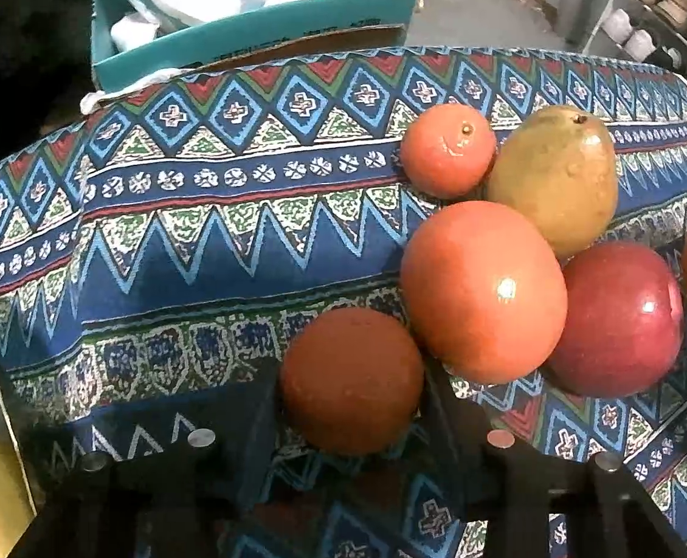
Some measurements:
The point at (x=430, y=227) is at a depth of 11.6cm.
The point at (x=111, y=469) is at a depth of 6.0cm.
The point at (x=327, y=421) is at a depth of 9.4cm.
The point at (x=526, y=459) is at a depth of 6.5cm.
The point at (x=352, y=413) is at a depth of 9.3cm.
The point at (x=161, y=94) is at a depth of 16.6cm.
